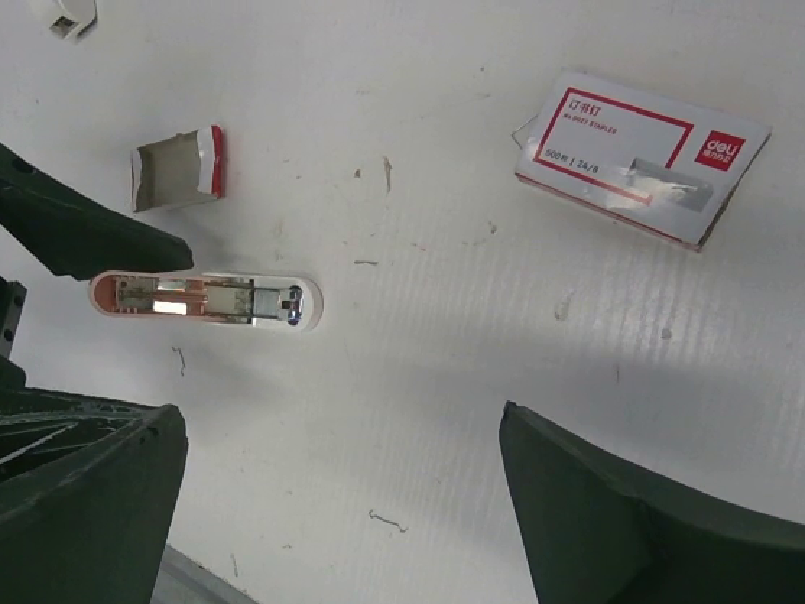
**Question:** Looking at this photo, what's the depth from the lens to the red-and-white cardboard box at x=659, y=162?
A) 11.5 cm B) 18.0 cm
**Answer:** B

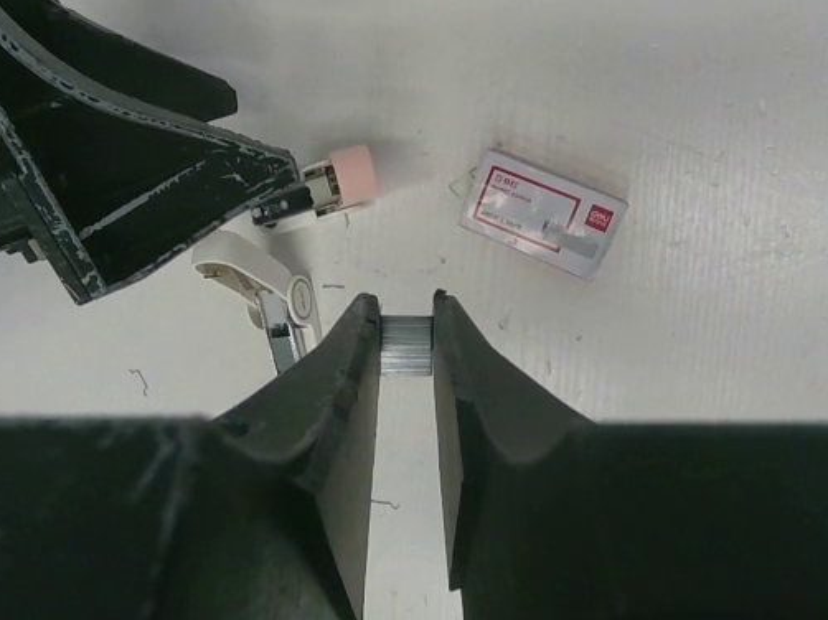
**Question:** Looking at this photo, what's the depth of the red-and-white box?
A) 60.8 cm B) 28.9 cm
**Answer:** B

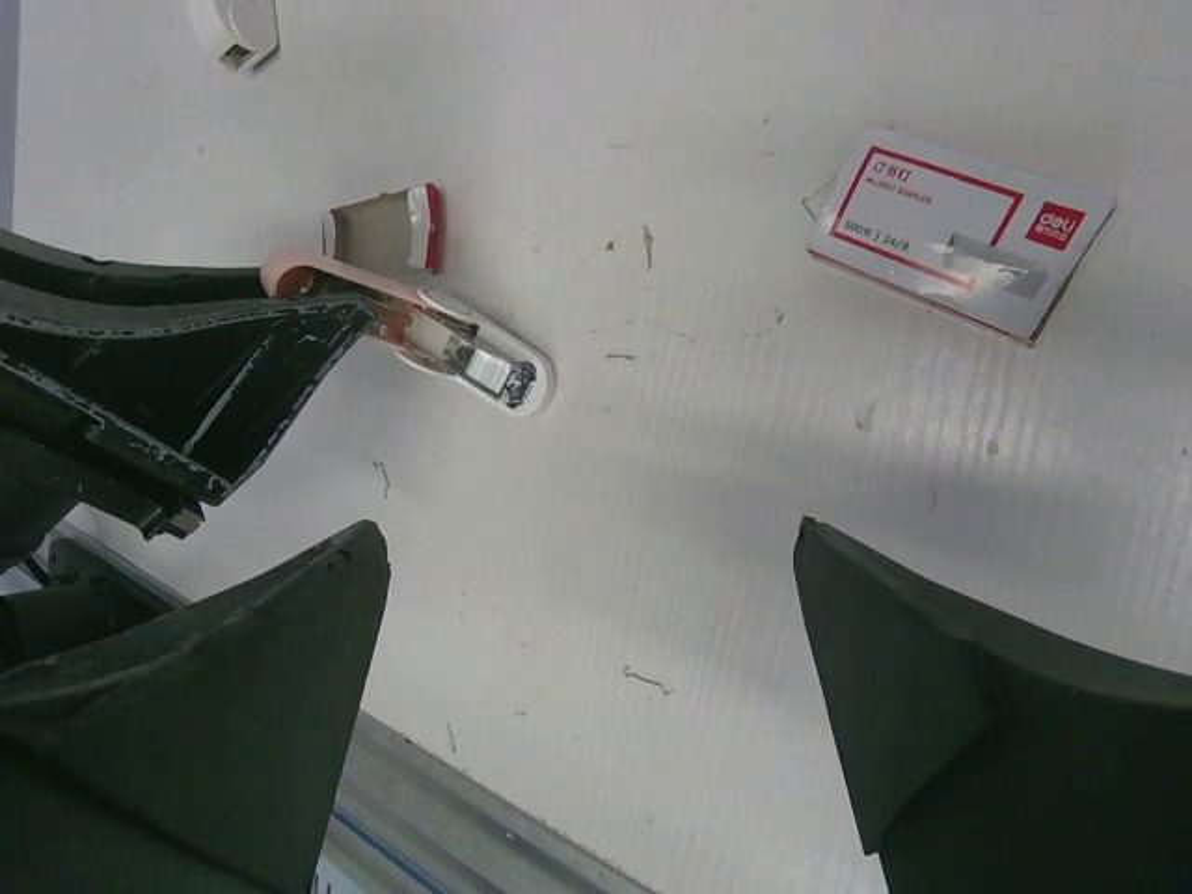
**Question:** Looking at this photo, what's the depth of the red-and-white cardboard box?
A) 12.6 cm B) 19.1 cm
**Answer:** B

